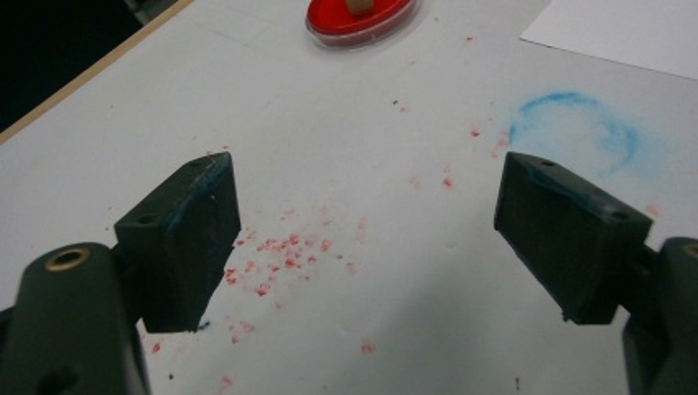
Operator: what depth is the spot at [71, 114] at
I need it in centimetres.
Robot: 32.0 cm
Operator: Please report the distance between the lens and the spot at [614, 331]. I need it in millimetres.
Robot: 107 mm
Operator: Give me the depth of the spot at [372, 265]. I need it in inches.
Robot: 5.7 in
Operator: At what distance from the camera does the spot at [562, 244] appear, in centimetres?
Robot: 8.2 cm
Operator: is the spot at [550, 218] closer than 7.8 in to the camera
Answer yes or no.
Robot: yes
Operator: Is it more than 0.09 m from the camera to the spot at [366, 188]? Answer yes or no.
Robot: yes
